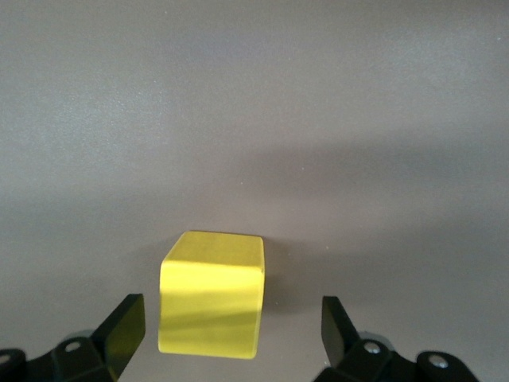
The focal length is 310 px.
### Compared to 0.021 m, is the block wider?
yes

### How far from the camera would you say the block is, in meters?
0.146

